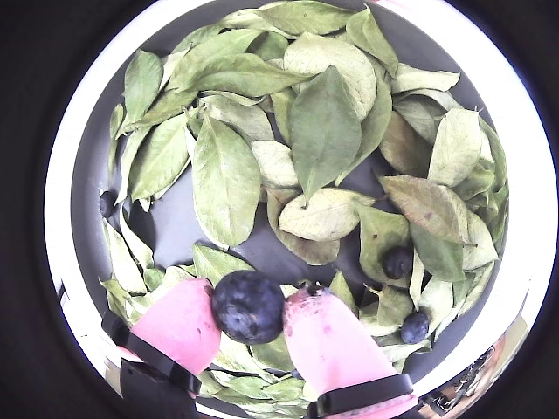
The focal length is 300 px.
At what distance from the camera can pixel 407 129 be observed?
0.458 ft

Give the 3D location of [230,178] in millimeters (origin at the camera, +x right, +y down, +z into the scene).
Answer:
(-11, -23, 137)

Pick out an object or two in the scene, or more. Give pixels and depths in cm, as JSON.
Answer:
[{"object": "leaves", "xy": [323, 131], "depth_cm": 13.3}]

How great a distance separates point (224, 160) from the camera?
0.136m

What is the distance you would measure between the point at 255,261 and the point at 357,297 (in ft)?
0.172

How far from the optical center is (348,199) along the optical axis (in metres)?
0.139

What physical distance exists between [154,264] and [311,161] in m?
0.095

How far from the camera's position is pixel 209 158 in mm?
137

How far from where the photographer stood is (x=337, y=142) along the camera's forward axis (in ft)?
0.437

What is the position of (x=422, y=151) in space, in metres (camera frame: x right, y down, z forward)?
(0.077, -0.036, 0.140)

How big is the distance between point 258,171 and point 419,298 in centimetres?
9.5

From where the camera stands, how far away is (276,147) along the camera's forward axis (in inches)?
5.57

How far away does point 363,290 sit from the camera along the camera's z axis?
0.146 m

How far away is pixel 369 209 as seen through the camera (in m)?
0.138

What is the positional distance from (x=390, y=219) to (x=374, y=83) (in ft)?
0.199
